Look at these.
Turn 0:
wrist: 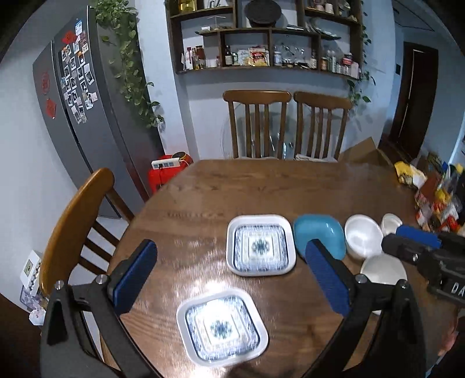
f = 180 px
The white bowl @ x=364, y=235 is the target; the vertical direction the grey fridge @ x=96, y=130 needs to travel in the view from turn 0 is down.
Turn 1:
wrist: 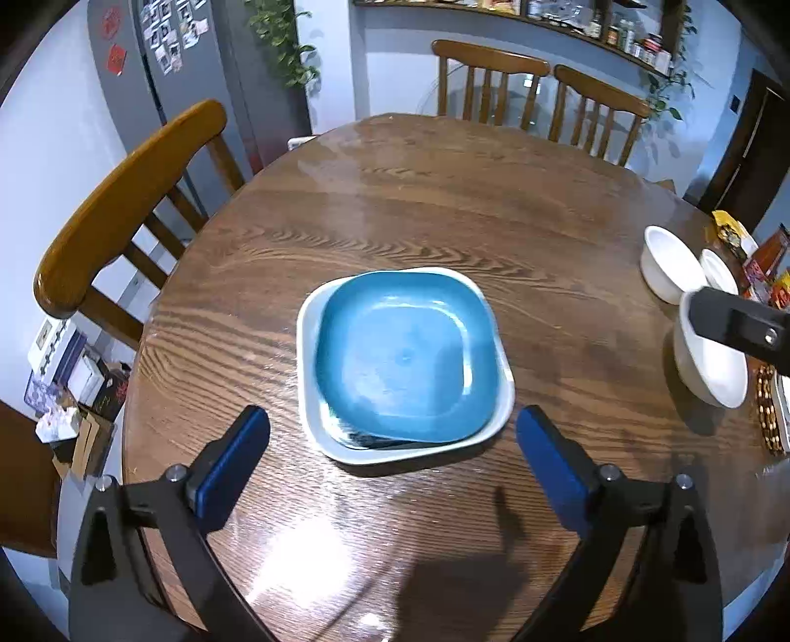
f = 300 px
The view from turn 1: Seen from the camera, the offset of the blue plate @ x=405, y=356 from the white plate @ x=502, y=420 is 6.3 cm to the left, 4.0 cm up and 4.0 cm forward.
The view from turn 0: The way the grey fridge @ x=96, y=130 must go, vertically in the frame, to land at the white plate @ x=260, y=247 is down.
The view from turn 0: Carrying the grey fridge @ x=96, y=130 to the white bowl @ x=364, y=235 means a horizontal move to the right in the frame.
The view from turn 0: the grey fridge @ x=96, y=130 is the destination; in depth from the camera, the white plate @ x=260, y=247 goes farther
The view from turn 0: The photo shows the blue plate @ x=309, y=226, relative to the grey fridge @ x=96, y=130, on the right.
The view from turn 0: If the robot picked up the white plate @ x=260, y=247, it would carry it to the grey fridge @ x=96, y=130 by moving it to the left in the frame.
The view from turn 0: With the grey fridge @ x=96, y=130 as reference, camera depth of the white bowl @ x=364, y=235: closer.
